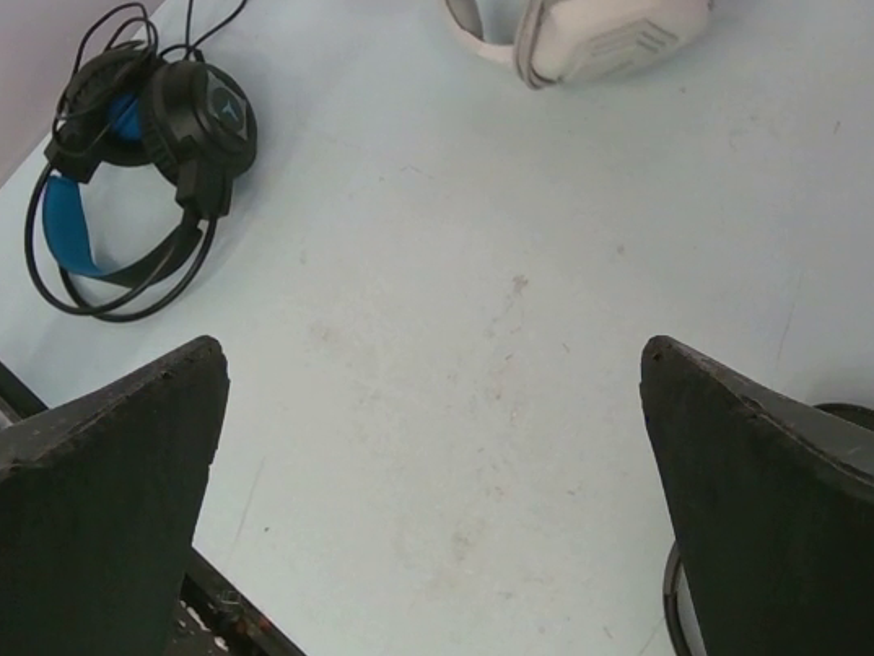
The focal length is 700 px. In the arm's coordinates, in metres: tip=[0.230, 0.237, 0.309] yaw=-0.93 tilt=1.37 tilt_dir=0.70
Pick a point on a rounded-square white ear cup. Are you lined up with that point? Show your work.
Rounded-square white ear cup: at (627, 7)
Going straight down, the gripper lands at: (588, 526)
Error right in the picture ≈ 0.065 m
Error up in the picture ≈ 0.285 m
Picture right, in the arm's axes = (cos(yaw), sin(yaw)) = (cos(-0.93), sin(-0.93)) = (0.598, -0.802)
Picture up, in the arm's axes = (-sin(yaw), cos(yaw)) = (0.802, 0.598)
Move = error right × picture right + error up × picture up = 0.065 × (0.598, -0.802) + 0.285 × (0.802, 0.598) = (0.267, 0.118) m
Target = tip + move = (0.230, 0.237) + (0.267, 0.118) = (0.497, 0.355) m
Length of the move = √(0.267² + 0.118²) = 0.292 m
Lined up (within 0.02 m)? 0.292 ≥ 0.02, so no
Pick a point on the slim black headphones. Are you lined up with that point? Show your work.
Slim black headphones: at (152, 111)
Going straight down, the gripper lands at: (588, 526)
Error right in the picture ≈ -0.278 m
Error up in the picture ≈ 0.290 m
Picture right, in the arm's axes = (cos(yaw), sin(yaw)) = (cos(-0.93), sin(-0.93)) = (0.598, -0.802)
Picture up, in the arm's axes = (-sin(yaw), cos(yaw)) = (0.802, 0.598)
Move = error right × picture right + error up × picture up = -0.278 × (0.598, -0.802) + 0.290 × (0.802, 0.598) = (0.066, 0.396) m
Target = tip + move = (0.230, 0.237) + (0.066, 0.396) = (0.296, 0.633) m
Length of the move = √(0.066² + 0.396²) = 0.401 m
Lined up (within 0.02 m)? 0.401 ≥ 0.02, so no
